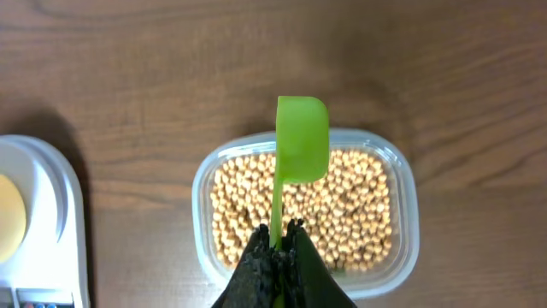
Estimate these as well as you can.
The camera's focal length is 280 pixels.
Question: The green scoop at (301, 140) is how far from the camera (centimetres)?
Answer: 11.3 cm

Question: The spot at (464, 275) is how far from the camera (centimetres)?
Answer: 24.6 cm

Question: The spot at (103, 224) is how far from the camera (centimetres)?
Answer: 30.0 cm

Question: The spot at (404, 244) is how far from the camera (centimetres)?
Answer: 19.2 cm

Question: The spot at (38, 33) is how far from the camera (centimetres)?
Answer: 31.6 cm

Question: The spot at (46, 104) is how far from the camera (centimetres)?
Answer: 31.3 cm

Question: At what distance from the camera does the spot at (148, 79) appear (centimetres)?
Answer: 29.4 cm

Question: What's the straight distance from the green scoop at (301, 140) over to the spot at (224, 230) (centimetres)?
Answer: 13.3 cm

